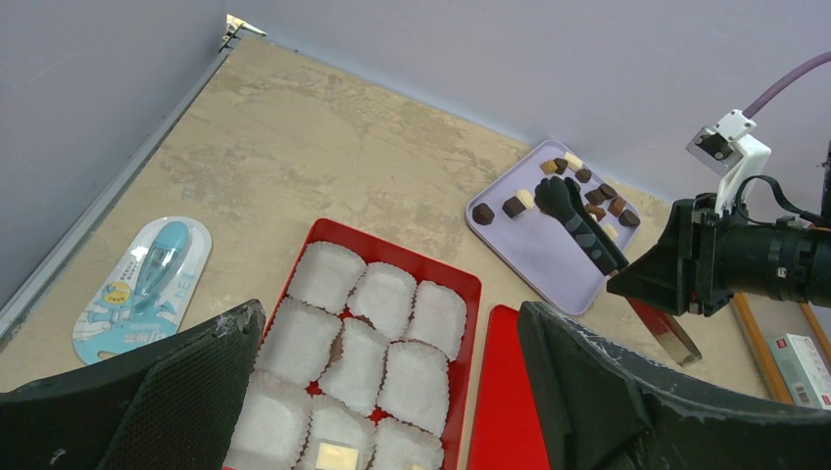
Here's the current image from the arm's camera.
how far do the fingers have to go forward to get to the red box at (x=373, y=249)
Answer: 0.236 m.
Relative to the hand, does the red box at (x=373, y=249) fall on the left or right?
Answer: Left.
